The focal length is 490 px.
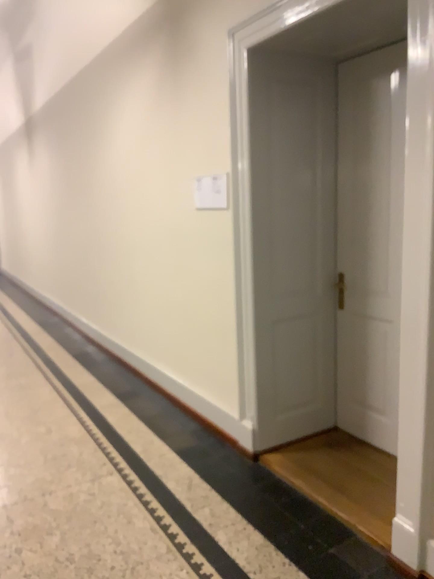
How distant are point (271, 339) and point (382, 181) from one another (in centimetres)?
110

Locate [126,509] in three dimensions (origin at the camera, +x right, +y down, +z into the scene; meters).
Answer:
(-0.46, 1.17, 2.55)

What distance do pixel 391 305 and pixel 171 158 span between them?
1882 mm

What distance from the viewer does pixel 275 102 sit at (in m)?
2.73

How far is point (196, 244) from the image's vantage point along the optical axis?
3.41 meters

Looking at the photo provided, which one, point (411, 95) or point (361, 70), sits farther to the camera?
point (361, 70)

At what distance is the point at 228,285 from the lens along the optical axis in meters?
3.07

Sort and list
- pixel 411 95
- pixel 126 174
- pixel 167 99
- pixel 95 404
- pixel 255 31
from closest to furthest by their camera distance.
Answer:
pixel 411 95 < pixel 255 31 < pixel 167 99 < pixel 95 404 < pixel 126 174

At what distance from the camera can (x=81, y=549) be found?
2.26m

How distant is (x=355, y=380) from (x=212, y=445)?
999mm

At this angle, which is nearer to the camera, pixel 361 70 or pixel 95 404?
pixel 361 70

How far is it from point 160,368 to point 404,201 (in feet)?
9.32

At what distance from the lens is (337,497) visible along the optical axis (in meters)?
2.50

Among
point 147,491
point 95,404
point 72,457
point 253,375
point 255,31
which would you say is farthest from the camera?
point 95,404

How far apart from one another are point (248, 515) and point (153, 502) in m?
0.51

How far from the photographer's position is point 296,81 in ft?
9.19

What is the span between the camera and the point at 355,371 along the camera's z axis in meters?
3.07

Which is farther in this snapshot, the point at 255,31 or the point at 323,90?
the point at 323,90

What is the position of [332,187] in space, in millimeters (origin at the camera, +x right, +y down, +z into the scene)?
(727, -596, 3061)

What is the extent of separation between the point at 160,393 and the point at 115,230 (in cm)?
172

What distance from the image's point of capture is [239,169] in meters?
2.81

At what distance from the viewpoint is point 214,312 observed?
129 inches

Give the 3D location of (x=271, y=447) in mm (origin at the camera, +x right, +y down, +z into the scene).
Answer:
(341, 1016, 3021)
